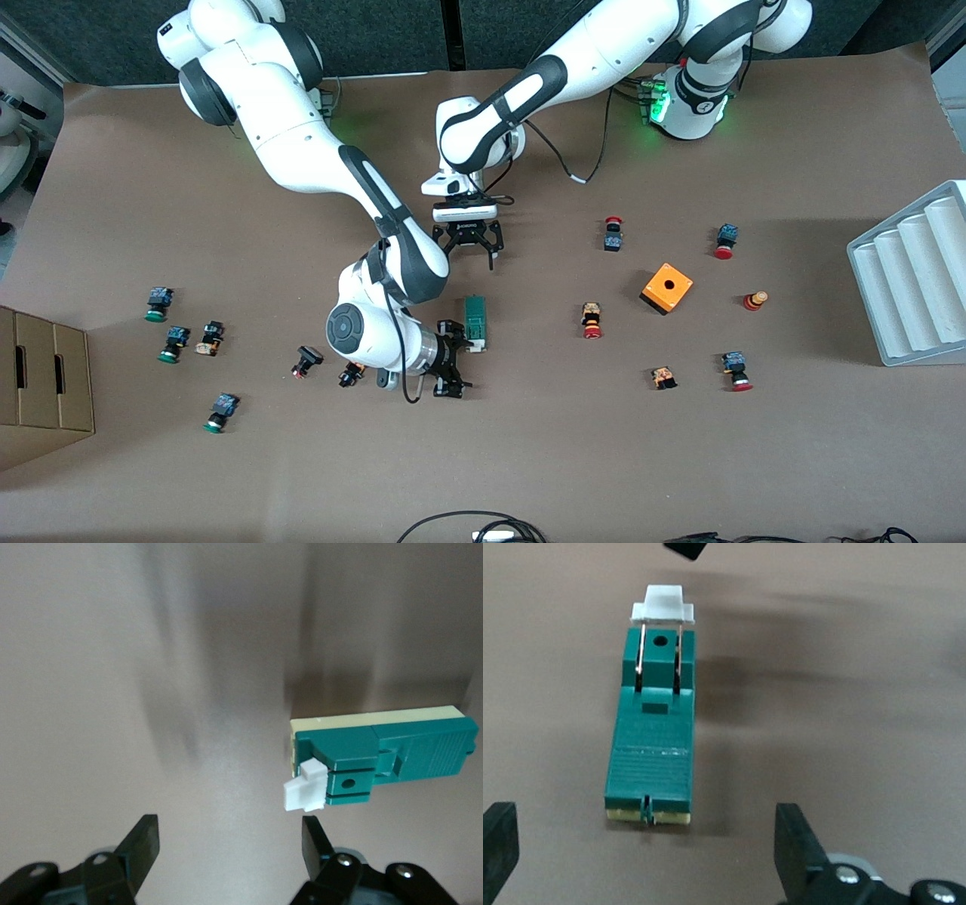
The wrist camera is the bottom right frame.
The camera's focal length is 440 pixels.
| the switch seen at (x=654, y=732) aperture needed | 43 millimeters. |
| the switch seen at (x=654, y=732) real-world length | 144 millimeters. |
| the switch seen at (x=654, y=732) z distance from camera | 238 millimeters. |
